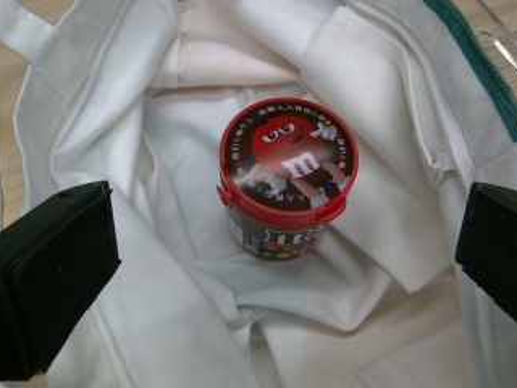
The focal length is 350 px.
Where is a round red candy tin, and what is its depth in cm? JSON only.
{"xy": [288, 147], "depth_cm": 16.0}
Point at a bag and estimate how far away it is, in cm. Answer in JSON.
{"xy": [367, 314], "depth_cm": 19.3}
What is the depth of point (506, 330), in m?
0.117
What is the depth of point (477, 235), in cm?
8.6
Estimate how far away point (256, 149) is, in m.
0.160
